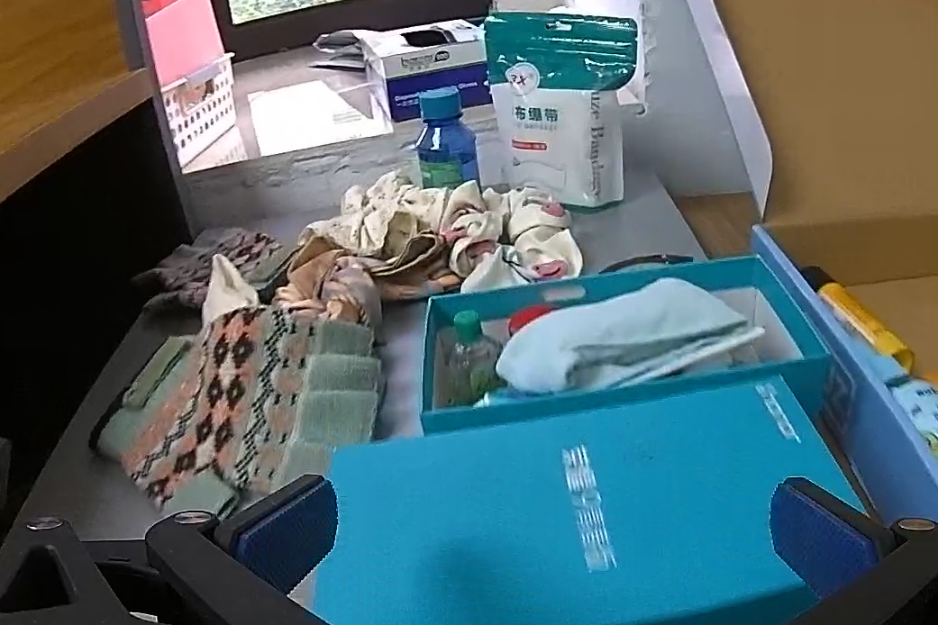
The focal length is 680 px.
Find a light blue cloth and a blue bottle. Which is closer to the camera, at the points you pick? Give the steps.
Light blue cloth: pixel (635, 334), depth ≈ 26.5 cm
Blue bottle: pixel (445, 147), depth ≈ 46.1 cm
Comparison: 26.5 < 46.1
Closer: light blue cloth
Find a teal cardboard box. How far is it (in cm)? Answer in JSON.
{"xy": [590, 538], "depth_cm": 18.3}
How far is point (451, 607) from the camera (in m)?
0.166
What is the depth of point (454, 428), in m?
0.239
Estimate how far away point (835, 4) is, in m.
0.490
